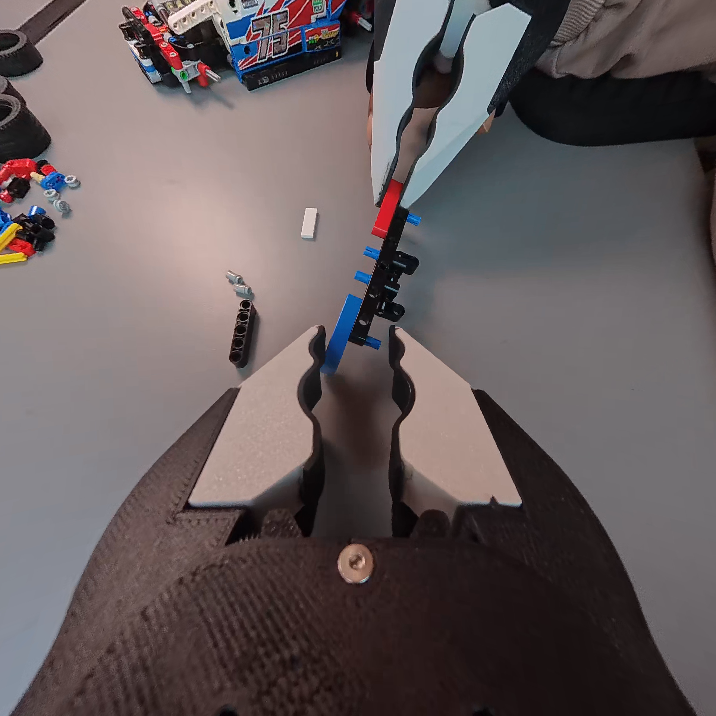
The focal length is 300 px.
- the surface at x=713, y=364 → the table near x=155, y=348 length: 31.3cm
- the surface at x=713, y=364 camera distance: 16.9cm
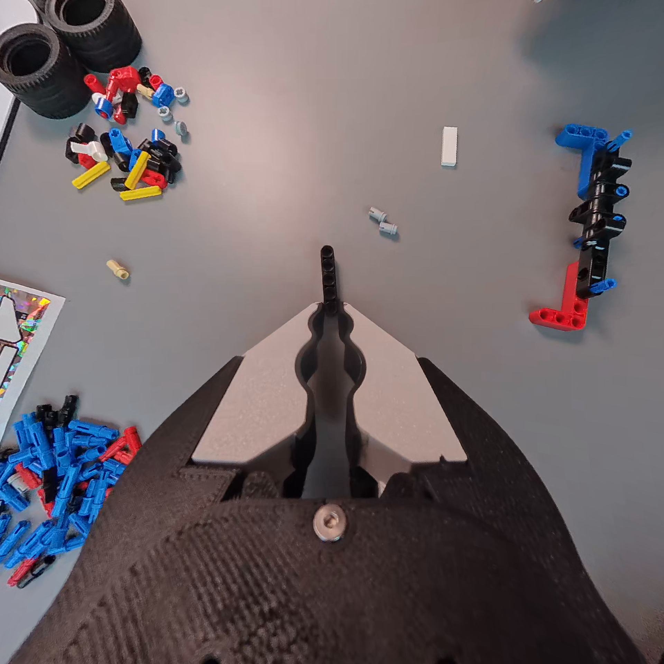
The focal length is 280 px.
- the surface at x=107, y=14 → the black beam near x=328, y=273 length: 20.0cm
- the black beam near x=328, y=273 camera distance: 14.9cm
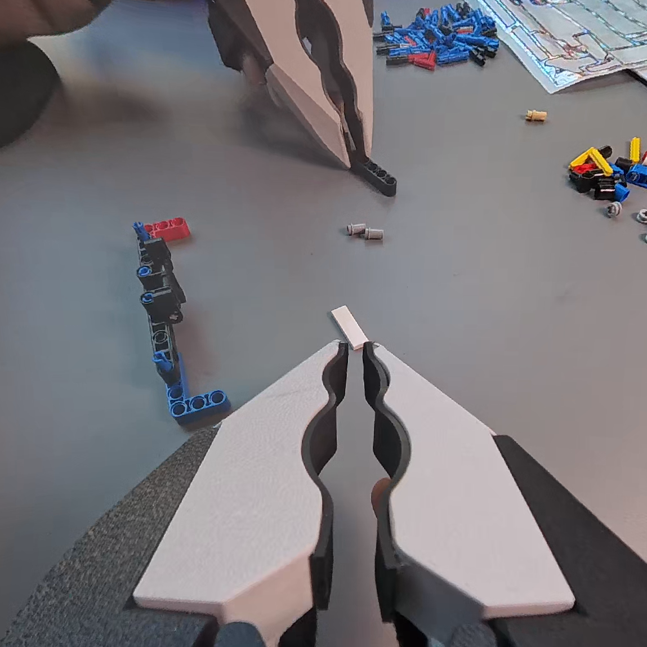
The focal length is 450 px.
- the white tile near x=349, y=326 → the surface at x=275, y=388 length: 10.8cm
- the surface at x=601, y=15 camera distance: 38.7cm
